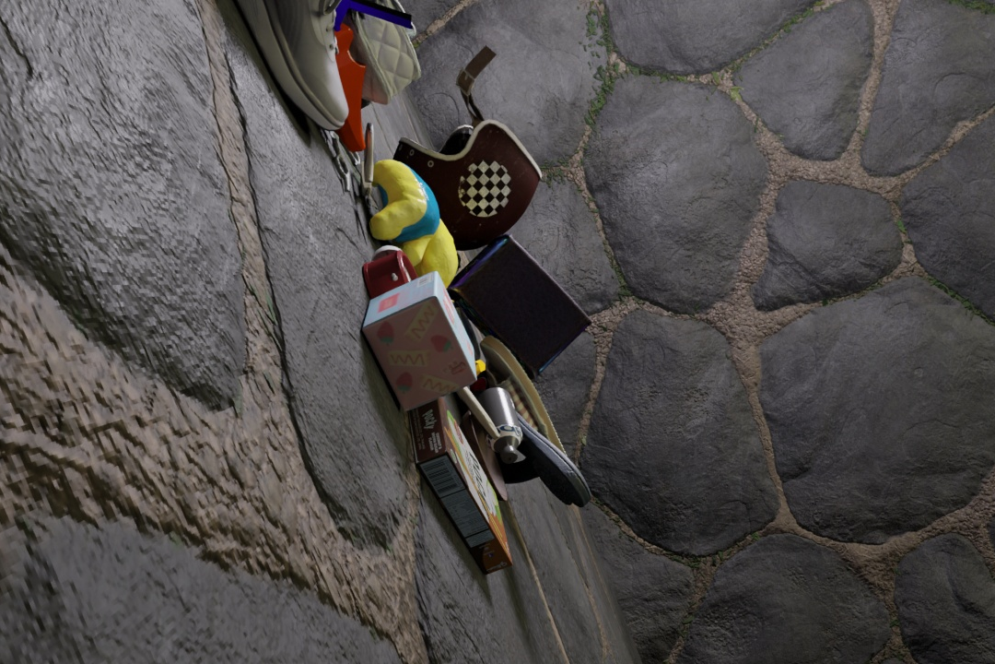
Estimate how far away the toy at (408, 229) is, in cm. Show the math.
Edge pixels: (392, 159), (446, 285)
Real size ≈ 18.3 cm
Size in the image = √((446 − 392)² + (285 − 159)²) = 137 px
Focal length ≈ 850 px
Distance from the camera = focal length × real size / size in the image = 850 × 18.3 / 137 = 113.5 cm
